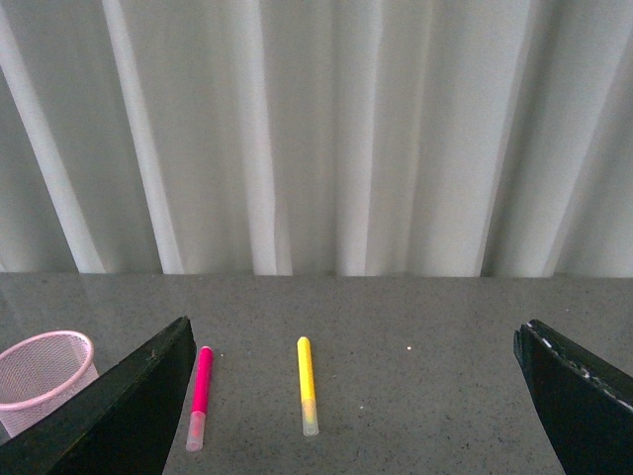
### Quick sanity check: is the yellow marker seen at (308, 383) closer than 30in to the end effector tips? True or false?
True

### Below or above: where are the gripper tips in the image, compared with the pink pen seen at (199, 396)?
Above

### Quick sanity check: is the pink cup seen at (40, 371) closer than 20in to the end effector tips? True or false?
True

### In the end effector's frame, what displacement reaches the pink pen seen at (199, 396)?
Left 5.4in, down 11.4in and forward 8.2in

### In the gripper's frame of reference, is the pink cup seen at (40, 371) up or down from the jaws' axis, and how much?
Down 9.2in

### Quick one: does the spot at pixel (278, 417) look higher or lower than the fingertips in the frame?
Lower

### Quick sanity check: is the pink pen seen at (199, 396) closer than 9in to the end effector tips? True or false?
False

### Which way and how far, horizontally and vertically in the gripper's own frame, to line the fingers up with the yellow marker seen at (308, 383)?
Left 0.7in and down 11.4in

